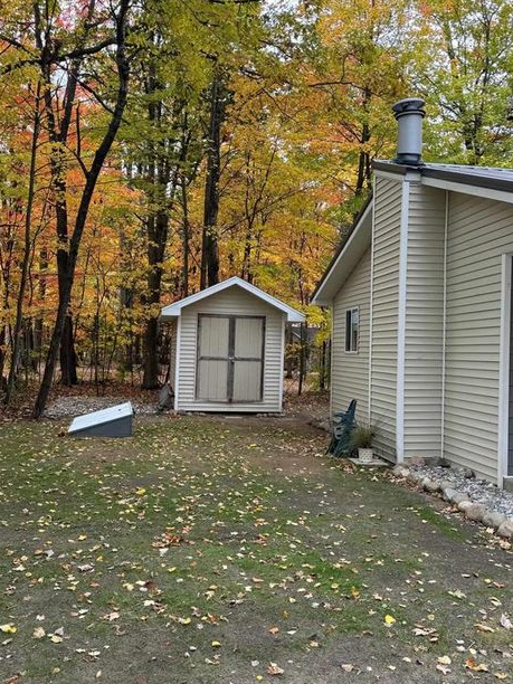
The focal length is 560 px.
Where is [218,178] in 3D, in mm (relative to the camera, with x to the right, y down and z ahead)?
(-1002, -4310, 14721)

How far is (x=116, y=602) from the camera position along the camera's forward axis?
127 inches

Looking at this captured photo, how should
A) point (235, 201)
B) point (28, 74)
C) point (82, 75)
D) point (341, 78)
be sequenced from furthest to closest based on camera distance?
point (235, 201)
point (341, 78)
point (82, 75)
point (28, 74)

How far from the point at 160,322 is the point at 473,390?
10.9 m

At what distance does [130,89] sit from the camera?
13002mm

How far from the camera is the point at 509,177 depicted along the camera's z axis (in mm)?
5826

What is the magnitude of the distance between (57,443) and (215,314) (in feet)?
15.9

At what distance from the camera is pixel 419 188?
23.6ft

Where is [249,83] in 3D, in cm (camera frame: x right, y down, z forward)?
(-16, -604, 1307)

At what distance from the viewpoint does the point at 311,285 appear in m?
18.7

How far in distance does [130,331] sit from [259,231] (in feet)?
15.3

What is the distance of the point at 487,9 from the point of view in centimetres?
1396

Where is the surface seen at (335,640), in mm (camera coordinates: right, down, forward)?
(407, 1535, 2856)

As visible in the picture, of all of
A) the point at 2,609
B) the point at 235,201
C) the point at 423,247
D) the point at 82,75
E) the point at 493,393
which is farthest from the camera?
the point at 235,201

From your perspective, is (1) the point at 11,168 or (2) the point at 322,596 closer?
(2) the point at 322,596

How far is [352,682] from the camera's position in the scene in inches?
98.2

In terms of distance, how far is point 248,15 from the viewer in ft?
24.4

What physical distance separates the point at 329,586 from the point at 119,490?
2882mm

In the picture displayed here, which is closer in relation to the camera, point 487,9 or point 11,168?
point 11,168

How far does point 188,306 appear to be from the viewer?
11847 millimetres

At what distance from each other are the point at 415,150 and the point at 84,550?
6320 millimetres

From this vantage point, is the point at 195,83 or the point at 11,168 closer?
the point at 195,83

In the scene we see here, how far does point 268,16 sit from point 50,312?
904 cm
